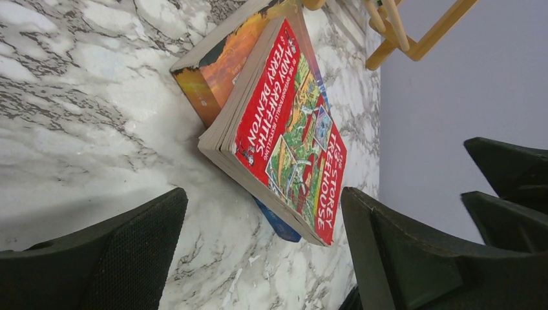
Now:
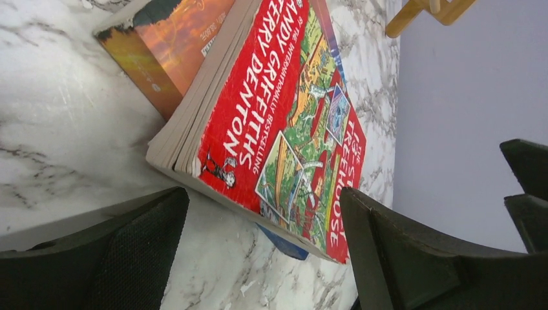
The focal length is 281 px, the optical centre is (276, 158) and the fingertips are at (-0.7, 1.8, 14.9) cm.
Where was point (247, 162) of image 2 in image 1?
[260, 151]
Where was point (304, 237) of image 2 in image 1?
[298, 212]
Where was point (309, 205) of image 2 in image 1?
[301, 191]
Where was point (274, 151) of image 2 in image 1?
[277, 147]
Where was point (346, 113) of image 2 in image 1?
[329, 128]
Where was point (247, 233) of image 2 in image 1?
[254, 216]
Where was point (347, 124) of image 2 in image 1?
[330, 136]
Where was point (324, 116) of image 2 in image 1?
[312, 128]
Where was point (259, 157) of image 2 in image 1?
[267, 150]
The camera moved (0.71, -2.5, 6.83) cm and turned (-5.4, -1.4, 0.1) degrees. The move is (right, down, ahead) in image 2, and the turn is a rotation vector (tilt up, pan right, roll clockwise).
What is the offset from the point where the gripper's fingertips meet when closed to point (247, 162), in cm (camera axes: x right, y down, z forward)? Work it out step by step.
Match in image 1: (260, 151)
Lens distortion: small
Without the rotation = (260, 151) rotated by (5.4, 1.4, -0.1) degrees = (267, 124)
Shift in y = 124 − 162 = -38 px
Pixels from centre = 124 − 158 = -34 px
Depth = (focal length × move down − pixels from centre × move ahead) / shift = (281 × (-2.5) − (-34) × 6.83) / (-38) = (-702.5 − (-232.22)) / (-38) = -470.28 / (-38) = 12.4 cm
Right of the camera = (x − centre x) × depth / focal length = (247 − 276) × 12.4 / 281 = -1.3 cm
Down from the camera = (y − centre y) × depth / focal length = (162 − 158) × 12.4 / 281 = 0.2 cm
From the fingertips = (right, down, depth) − fingertips = (-1.3, 0.2, 12.4) − (-0.7, 1.8, 14.9) = (-0.6, -1.6, -2.5) cm
Between the fingers? no
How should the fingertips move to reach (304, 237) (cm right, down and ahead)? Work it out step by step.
Match in image 1: (298, 212)
Lens distortion: small
Without the rotation = (298, 212) rotated by (5.4, 1.4, -0.1) degrees = (305, 185)
Shift in y = 185 − 237 = -52 px
Pixels from centre = 185 − 158 = 27 px
Depth = (focal length × move down − pixels from centre × move ahead) / shift = (281 × (-2.5) − 27 × 6.83) / (-52) = (-702.5 − 184.41) / (-52) = -886.91 / (-52) = 17.1 cm
Right of the camera = (x − centre x) × depth / focal length = (304 − 276) × 17.1 / 281 = 1.7 cm
Down from the camera = (y − centre y) × depth / focal length = (237 − 158) × 17.1 / 281 = 4.8 cm
From the fingertips = (right, down, depth) − fingertips = (1.7, 4.8, 17.1) − (-0.7, 1.8, 14.9) = (2.4, 3.0, 2.2) cm
Between the fingers? no
